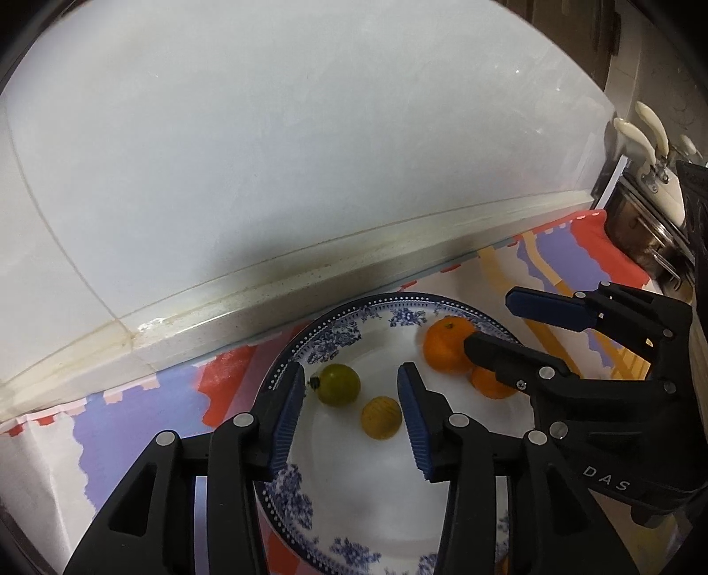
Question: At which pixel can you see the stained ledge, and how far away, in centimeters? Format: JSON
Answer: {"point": [265, 292], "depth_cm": 17.6}

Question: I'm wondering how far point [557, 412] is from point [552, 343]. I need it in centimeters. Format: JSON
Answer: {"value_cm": 17.6}

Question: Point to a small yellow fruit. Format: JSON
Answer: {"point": [381, 418]}

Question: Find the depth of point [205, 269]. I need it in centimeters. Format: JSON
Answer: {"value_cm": 14.8}

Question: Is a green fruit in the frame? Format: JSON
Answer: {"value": true}

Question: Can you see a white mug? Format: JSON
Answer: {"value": false}

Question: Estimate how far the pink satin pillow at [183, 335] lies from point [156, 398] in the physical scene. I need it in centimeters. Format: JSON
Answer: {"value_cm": null}

